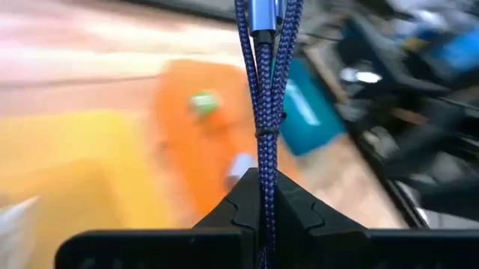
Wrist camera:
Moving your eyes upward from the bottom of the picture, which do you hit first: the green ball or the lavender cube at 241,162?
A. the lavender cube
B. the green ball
A.
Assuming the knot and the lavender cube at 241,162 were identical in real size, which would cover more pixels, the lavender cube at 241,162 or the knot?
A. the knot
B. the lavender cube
A.
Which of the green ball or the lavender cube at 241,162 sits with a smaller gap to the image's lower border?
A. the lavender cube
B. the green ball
A.
